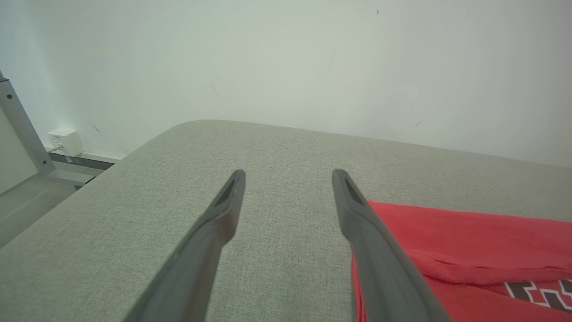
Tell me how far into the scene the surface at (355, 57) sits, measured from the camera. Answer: Depth: 540 mm.
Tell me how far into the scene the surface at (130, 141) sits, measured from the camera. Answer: Depth: 748 mm.
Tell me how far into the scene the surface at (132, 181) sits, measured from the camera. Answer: Depth: 289 mm.
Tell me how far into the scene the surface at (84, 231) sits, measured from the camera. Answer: Depth: 219 mm.
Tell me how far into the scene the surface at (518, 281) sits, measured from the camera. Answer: Depth: 189 mm.
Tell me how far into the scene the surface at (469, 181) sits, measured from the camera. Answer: Depth: 325 mm.
